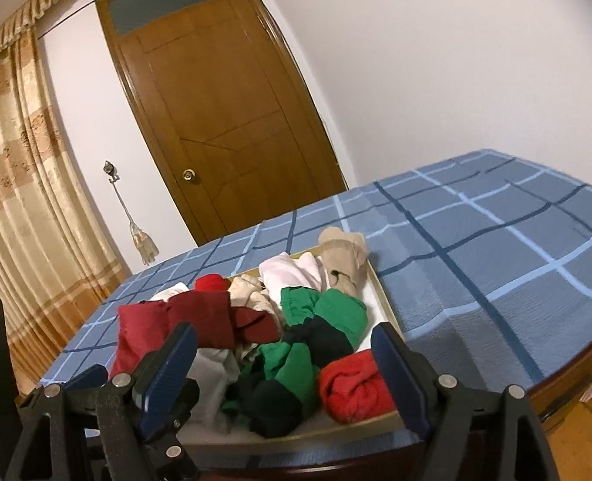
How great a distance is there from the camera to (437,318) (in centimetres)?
20.1

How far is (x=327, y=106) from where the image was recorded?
1.37 meters

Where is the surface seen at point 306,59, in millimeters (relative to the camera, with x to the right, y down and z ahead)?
(70, -1022, 1262)

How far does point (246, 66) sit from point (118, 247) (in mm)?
1214

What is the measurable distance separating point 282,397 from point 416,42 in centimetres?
89.9

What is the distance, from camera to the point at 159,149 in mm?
1195

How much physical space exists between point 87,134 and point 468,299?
1.65 m

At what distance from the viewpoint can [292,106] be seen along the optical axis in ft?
4.38

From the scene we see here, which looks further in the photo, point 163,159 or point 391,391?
point 163,159

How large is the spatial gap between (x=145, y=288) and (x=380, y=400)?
2.049ft

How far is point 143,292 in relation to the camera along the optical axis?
0.56m

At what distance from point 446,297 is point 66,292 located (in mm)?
1698

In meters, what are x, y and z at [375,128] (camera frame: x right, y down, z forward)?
(0.356, -0.499, 1.082)

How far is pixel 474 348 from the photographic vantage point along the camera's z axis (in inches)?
6.12

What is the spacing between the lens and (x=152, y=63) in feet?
3.41

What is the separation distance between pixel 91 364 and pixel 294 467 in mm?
427

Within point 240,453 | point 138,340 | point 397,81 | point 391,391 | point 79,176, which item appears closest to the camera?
point 391,391

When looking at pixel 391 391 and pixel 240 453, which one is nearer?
pixel 391 391

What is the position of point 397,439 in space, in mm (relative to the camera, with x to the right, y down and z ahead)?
(67, 125, 126)

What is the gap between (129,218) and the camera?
1.23 m

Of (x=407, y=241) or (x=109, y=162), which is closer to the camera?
(x=407, y=241)

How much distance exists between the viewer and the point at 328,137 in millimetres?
1439

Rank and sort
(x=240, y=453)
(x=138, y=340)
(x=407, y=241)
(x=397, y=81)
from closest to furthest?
(x=240, y=453), (x=138, y=340), (x=407, y=241), (x=397, y=81)
